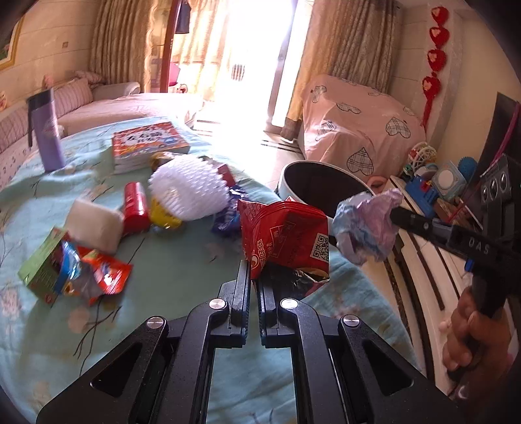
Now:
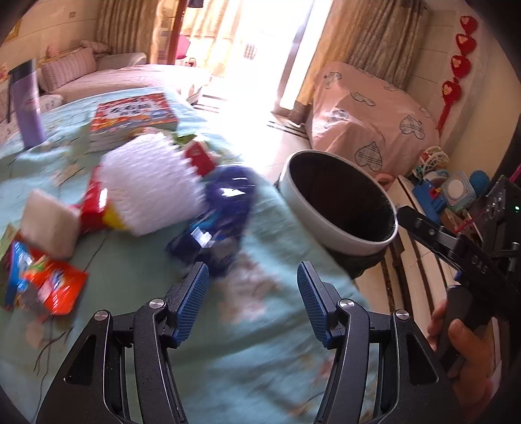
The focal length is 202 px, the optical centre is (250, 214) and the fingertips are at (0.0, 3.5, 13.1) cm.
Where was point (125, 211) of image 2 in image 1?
[173, 208]
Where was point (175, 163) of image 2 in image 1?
[214, 177]
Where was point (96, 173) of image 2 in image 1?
[132, 188]
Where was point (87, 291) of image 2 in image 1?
[132, 277]
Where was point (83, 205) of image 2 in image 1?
[125, 212]
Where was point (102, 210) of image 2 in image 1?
[144, 214]
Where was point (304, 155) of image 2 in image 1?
[298, 165]
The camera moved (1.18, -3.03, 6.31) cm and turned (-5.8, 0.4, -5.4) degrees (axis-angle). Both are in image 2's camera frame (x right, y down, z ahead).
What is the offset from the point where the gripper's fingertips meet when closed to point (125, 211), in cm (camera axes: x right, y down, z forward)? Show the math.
Same point in image 1: (173, 208)
Lens distortion: too large to triangulate
Depth ≈ 12.4 cm
Right of the camera ≈ -9.0 cm
Down from the camera ≈ -0.2 cm
From the fingertips = (right, down, depth) − fingertips = (-9.0, -0.2, 12.4) − (0.0, 3.5, 13.1) = (-9.0, -3.7, -0.7) cm
Would the fingertips close on that exact spot? no
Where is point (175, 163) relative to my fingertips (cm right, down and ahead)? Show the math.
Same point in image 1: (214, 177)
Lens distortion: too large to triangulate
Depth ≈ 13.5 cm
Right of the camera ≈ -5.4 cm
Down from the camera ≈ -3.7 cm
From the fingertips = (right, down, depth) − fingertips = (-5.4, -3.7, 13.5) − (0.0, 3.5, 13.1) = (-5.4, -7.2, 0.4) cm
Would the fingertips close on that exact spot? no
